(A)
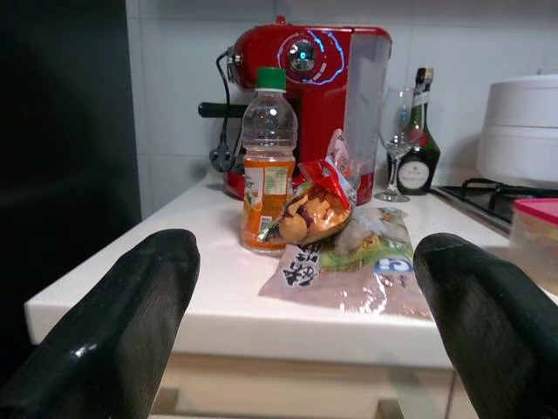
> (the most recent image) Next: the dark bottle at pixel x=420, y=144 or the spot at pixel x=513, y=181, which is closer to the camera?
spot at pixel x=513, y=181
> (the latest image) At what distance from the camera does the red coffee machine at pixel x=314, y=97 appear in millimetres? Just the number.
572
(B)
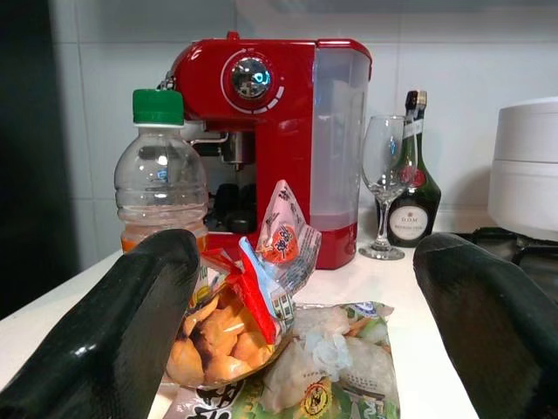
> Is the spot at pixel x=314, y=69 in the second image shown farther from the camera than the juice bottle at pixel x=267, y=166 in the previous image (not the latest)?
yes
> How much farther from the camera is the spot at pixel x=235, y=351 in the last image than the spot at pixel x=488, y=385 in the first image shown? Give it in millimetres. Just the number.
113
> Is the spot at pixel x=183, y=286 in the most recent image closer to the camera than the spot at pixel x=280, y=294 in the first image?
yes
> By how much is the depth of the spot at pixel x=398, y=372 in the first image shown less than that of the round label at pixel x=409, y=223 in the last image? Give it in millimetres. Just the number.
271
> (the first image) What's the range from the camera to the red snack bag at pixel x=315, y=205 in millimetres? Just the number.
341
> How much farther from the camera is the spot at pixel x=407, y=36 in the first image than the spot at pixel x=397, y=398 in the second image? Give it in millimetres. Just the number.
560
